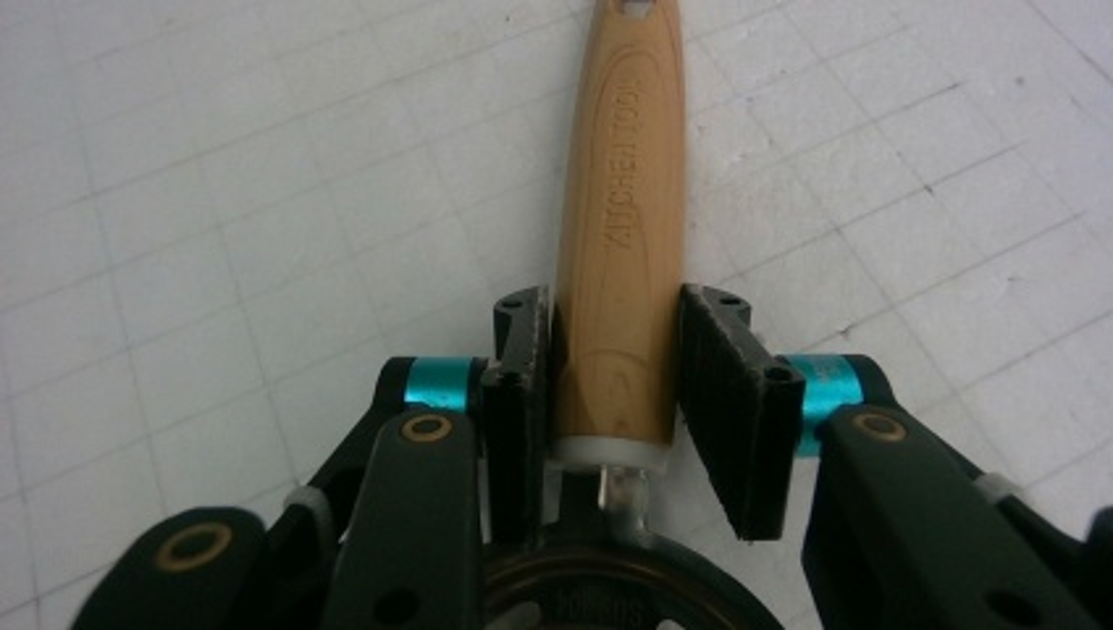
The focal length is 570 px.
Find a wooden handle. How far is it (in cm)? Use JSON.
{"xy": [623, 195], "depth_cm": 9.4}
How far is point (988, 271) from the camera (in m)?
0.116
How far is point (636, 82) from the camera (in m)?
0.103
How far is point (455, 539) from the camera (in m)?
0.049
